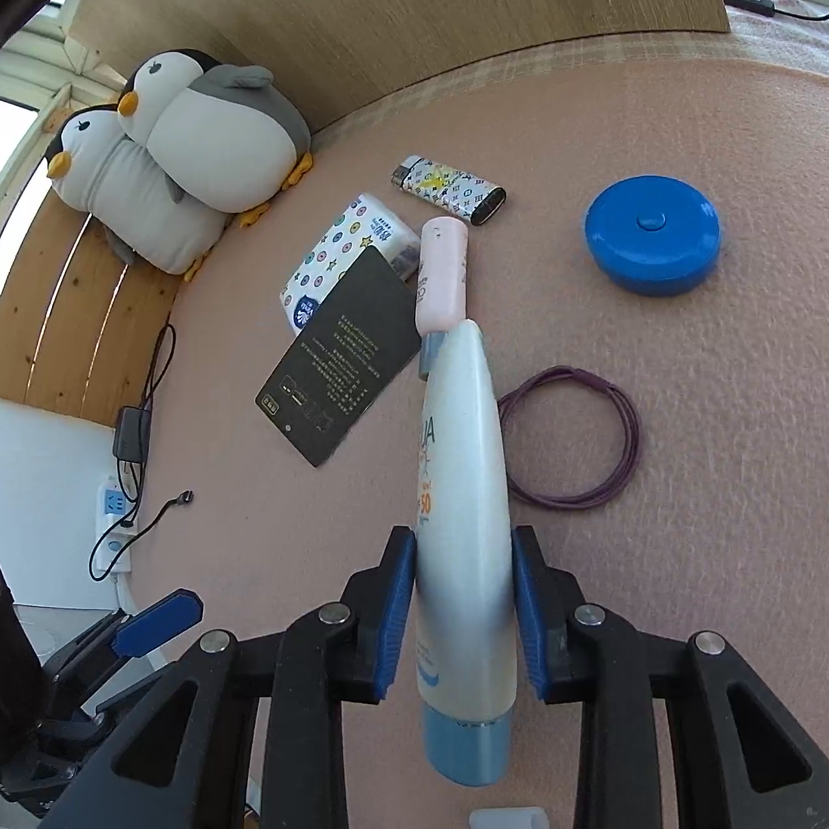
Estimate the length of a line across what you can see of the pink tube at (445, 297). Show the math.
Actual span ≈ 1.9 cm
Endpoints: (416, 297), (465, 298)
Apparent span = √((465 - 416)² + (298 - 297)²) = 49 px
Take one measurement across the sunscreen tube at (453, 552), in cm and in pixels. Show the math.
Actual span ≈ 2.7 cm
Endpoints: (417, 553), (510, 552)
Apparent span = √((510 - 417)² + (553 - 552)²) = 93 px
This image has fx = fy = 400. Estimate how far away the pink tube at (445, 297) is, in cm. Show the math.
Depth = focal length · actual span / apparent span = 400 · 1.9 / 49 = 15.5 cm
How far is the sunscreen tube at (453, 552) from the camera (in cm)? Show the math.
Depth = focal length · actual span / apparent span = 400 · 2.7 / 93 = 11.6 cm
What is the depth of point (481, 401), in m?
0.122
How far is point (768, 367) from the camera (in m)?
0.097
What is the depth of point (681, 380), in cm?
11.2
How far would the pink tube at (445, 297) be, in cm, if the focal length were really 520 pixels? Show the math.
Depth = focal length · actual span / apparent span = 520 · 1.9 / 49 = 20.2 cm
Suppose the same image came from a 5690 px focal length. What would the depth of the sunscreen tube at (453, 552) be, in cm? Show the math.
Depth = focal length · actual span / apparent span = 5690 · 2.7 / 93 = 165.2 cm
